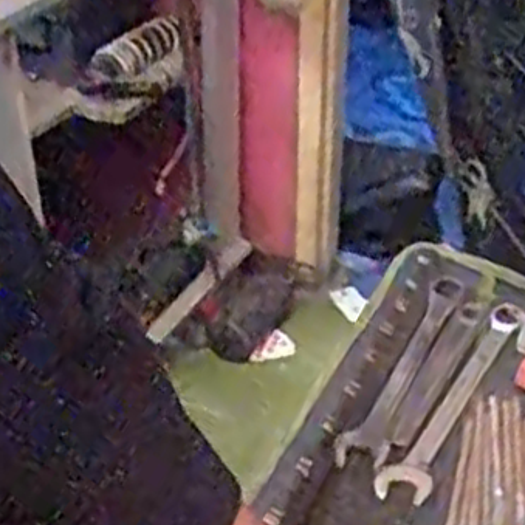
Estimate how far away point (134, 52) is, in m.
1.60
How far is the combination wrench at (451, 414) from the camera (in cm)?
76.4
